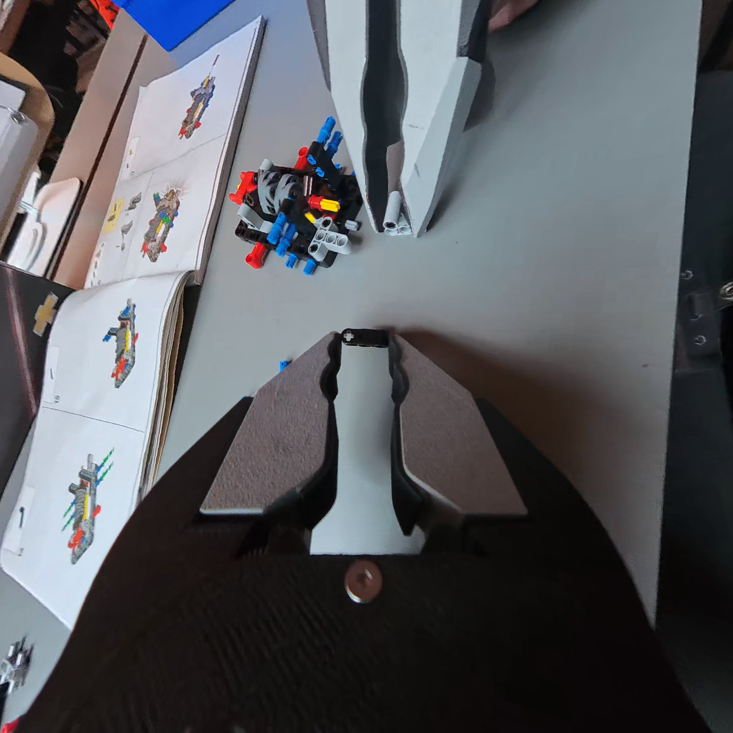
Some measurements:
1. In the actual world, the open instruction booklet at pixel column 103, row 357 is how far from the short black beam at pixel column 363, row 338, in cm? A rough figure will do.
26 cm
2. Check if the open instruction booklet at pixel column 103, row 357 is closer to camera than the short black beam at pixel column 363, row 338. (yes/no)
No
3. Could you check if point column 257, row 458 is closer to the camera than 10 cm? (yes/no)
Yes
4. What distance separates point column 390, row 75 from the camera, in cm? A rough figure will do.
14 cm
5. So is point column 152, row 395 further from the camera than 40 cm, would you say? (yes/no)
No
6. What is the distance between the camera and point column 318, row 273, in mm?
189 mm
